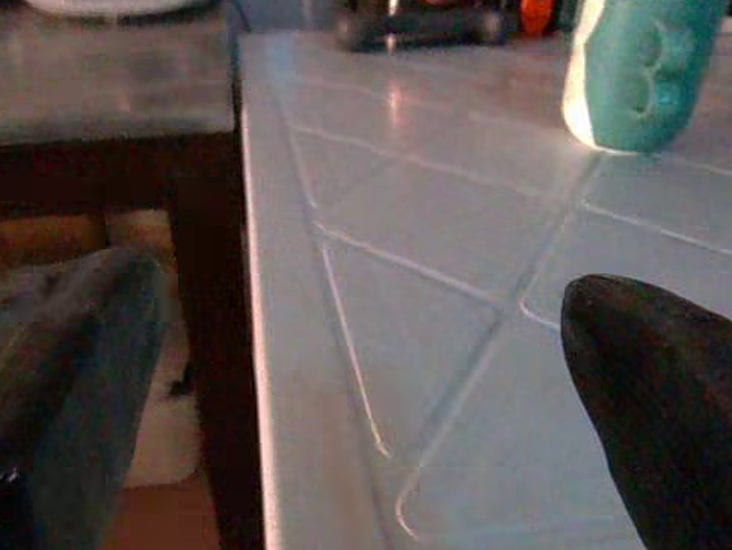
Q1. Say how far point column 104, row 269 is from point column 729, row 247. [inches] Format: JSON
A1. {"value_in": 11.4}

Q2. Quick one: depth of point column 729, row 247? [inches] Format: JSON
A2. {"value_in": 11.5}

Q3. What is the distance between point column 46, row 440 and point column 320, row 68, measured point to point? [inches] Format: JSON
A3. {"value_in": 21.6}

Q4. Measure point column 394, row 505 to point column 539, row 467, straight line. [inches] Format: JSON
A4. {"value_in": 1.7}

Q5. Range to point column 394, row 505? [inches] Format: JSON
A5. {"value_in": 6.4}

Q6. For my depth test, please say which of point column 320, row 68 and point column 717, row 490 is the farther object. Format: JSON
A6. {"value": "point column 320, row 68"}

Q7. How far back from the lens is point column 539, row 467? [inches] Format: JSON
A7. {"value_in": 6.9}

